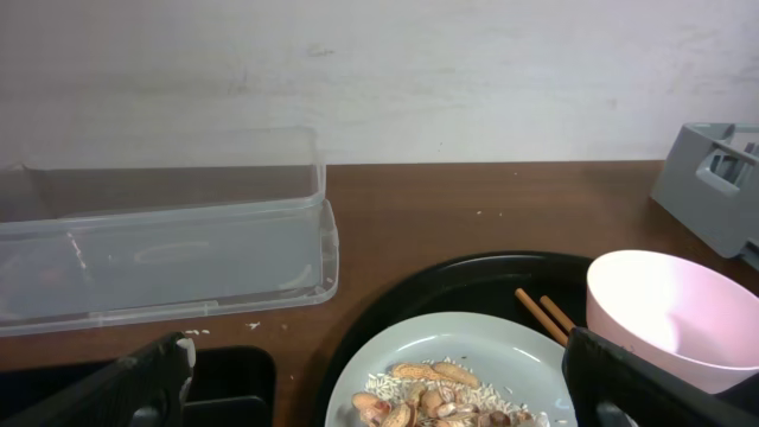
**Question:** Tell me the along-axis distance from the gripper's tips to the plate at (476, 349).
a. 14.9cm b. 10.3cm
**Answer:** a

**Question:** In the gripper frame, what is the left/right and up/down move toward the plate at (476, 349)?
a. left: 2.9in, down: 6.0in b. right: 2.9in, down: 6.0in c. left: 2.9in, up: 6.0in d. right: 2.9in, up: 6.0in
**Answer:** b

